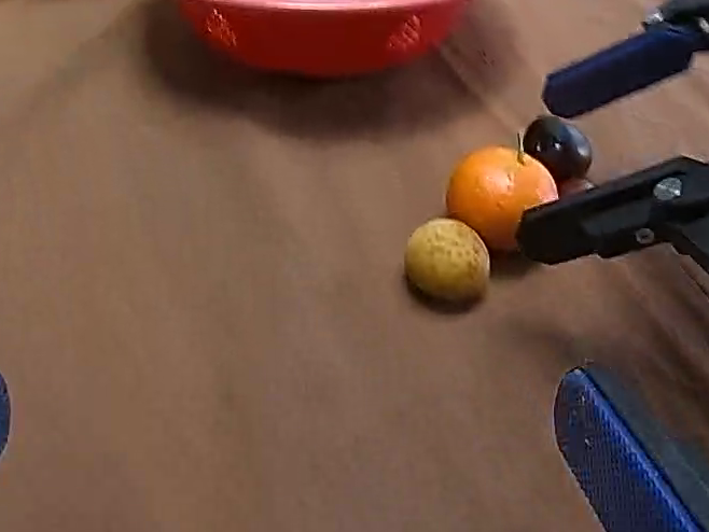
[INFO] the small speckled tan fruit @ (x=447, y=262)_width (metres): 0.026
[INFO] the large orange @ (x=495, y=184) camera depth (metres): 0.206
